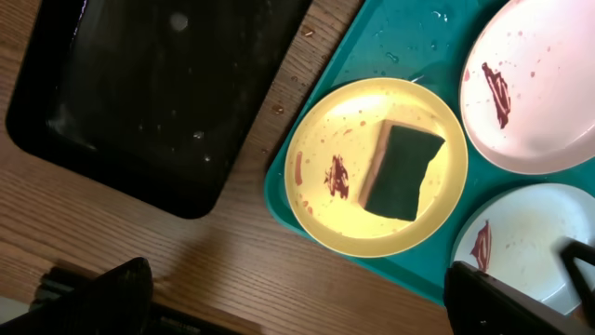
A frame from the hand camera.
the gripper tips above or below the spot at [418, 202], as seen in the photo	Below
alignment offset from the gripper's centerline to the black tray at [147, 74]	14.3 centimetres to the left / 2.7 centimetres up
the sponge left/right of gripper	Right
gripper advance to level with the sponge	19.5 centimetres
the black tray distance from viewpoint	28.4 centimetres
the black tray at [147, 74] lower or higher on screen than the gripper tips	Higher
